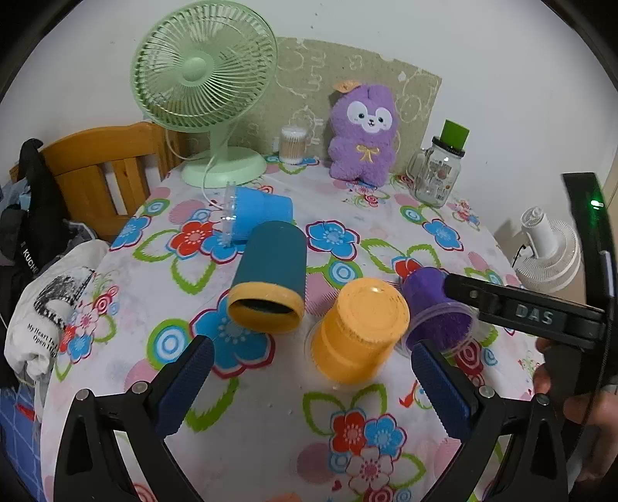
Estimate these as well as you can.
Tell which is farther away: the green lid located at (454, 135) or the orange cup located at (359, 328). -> The farther one is the green lid.
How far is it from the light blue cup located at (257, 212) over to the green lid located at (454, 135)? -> Somewhere around 15.2 inches.
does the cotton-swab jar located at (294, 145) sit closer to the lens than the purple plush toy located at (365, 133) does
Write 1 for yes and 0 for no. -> 0
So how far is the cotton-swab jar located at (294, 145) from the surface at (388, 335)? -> 17.1 inches or so.
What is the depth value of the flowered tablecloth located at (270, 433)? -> About 6.0 inches.
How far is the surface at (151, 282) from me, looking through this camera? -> Estimated at 9.1 inches.
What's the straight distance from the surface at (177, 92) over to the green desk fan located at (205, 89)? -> approx 1.6 inches
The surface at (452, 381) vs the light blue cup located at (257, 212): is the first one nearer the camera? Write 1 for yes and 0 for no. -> 1
